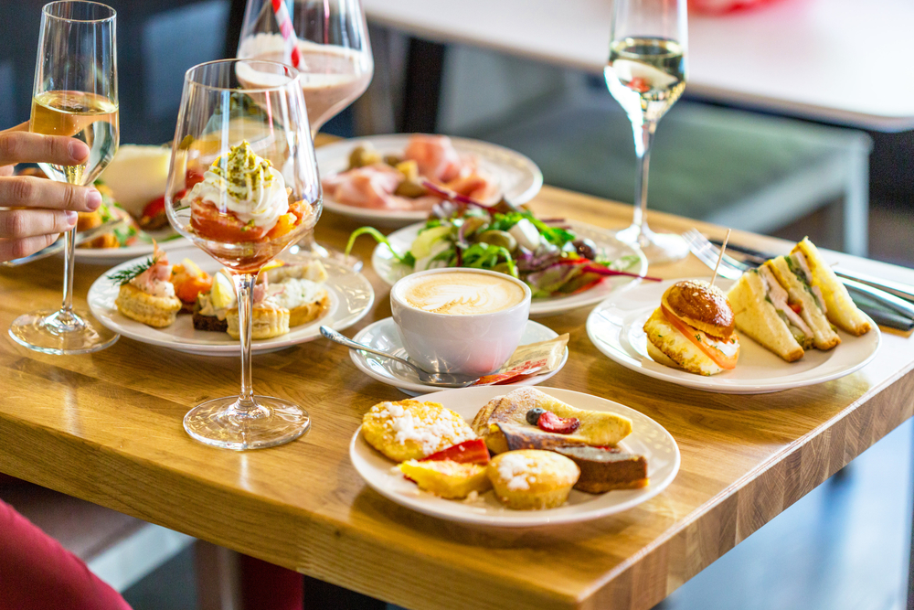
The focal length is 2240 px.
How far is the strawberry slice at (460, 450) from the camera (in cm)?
142.6
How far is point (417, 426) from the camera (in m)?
1.444
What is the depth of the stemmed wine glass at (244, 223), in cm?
143.4
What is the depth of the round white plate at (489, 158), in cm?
203.1
